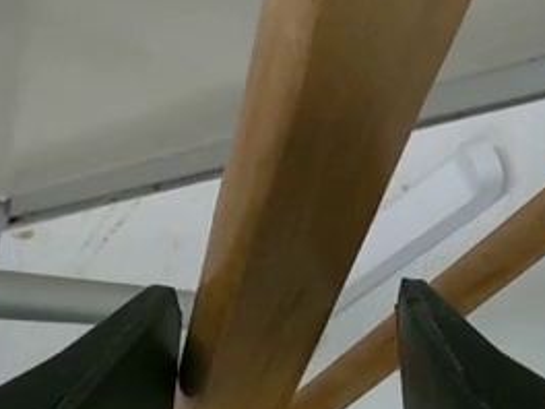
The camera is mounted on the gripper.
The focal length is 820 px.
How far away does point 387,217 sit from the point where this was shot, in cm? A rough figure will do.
49 cm

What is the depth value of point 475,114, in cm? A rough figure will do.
47 cm

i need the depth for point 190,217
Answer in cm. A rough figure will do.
65 cm

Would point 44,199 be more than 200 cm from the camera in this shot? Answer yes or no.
No

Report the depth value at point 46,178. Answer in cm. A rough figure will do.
80 cm

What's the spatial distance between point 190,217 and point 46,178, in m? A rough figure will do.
0.22 m

